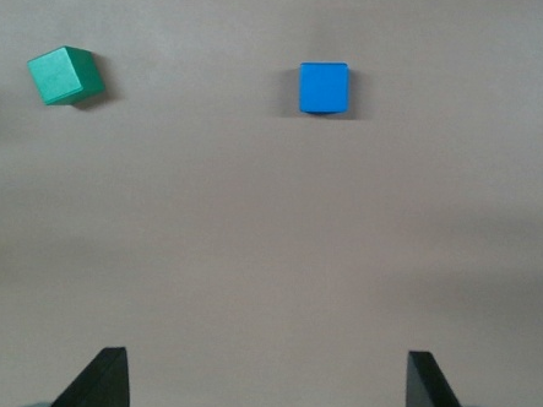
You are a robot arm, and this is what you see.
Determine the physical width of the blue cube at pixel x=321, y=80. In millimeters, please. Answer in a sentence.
To fit around the blue cube at pixel x=321, y=80, the fingers should spread 48mm.
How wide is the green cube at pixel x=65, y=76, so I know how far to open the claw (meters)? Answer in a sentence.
The width of the green cube at pixel x=65, y=76 is 0.066m.
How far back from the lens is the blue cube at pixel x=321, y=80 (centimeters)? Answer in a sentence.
The camera sees the blue cube at pixel x=321, y=80 at a depth of 48.1cm.
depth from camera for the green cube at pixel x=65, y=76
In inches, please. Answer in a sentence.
The camera is separated from the green cube at pixel x=65, y=76 by 19.7in.
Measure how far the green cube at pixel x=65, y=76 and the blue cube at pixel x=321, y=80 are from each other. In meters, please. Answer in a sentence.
Taking depth into account, the green cube at pixel x=65, y=76 and the blue cube at pixel x=321, y=80 are 0.273m apart.
